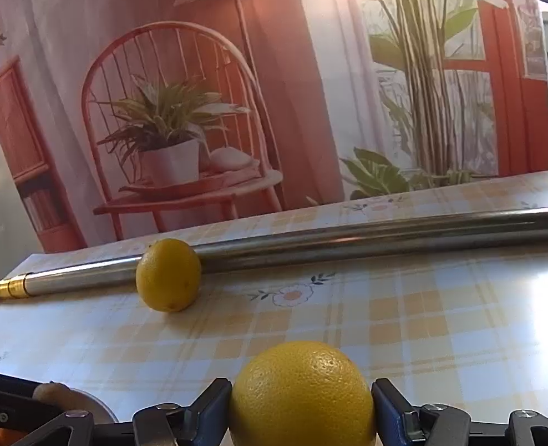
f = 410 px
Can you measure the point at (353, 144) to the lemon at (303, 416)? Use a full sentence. Measured in 3D, the distance from the point at (353, 144) to the lemon at (303, 416) is 65.5 centimeters.
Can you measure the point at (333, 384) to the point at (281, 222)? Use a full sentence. Measured in 3D, the distance from the point at (333, 384) to the point at (281, 222) is 35.0 centimeters.
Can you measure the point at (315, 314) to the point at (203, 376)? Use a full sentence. Measured in 3D, the distance from the point at (315, 314) to the point at (203, 376) is 8.8 centimeters.
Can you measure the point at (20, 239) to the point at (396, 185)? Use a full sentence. Measured in 3D, the distance from the point at (20, 239) to the point at (396, 185) is 115.8 centimeters.
